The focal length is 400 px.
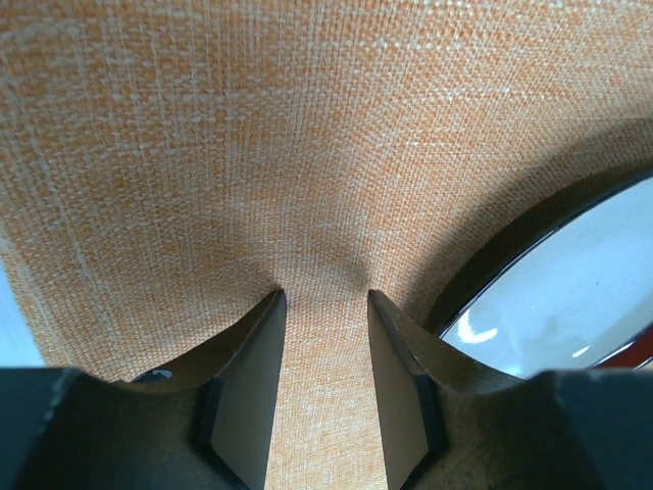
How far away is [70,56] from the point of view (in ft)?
0.226

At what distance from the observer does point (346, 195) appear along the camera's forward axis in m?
0.121

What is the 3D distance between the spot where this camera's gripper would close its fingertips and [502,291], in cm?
8.3

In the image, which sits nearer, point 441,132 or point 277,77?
point 277,77

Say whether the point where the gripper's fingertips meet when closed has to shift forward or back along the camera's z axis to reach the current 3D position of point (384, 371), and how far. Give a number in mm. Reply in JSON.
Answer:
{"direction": "back", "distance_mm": 46}

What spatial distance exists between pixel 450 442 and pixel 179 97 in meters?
0.079

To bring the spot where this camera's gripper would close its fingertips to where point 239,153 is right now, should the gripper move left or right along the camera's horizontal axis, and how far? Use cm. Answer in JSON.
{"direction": "left", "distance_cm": 2.0}

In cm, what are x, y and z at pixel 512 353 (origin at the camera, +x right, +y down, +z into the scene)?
(10.2, 5.7, 22.1)

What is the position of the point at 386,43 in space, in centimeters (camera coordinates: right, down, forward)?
(1.3, -4.7, 9.0)

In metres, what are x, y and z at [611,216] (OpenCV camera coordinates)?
(0.116, -0.014, 0.162)

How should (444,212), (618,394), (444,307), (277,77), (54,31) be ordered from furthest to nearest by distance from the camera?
1. (444,307)
2. (444,212)
3. (277,77)
4. (54,31)
5. (618,394)

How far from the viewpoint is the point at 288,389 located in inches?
7.14

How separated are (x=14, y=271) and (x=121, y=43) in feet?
0.195

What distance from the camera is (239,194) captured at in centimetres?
10.6

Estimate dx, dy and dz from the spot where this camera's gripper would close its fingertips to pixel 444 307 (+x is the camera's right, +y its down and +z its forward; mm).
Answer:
(48, 5, 11)

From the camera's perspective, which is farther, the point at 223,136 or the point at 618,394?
the point at 223,136

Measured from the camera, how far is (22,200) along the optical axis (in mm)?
81

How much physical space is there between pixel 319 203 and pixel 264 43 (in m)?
0.049

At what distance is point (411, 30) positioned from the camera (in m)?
0.090

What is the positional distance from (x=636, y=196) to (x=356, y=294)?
120 millimetres

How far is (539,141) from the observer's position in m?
0.130

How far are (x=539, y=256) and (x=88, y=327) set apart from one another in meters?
0.166

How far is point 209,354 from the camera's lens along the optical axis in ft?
0.277

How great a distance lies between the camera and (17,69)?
6.7 centimetres

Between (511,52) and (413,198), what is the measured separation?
1.90 inches

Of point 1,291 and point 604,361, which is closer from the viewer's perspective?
point 1,291

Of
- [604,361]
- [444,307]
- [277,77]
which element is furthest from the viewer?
[604,361]
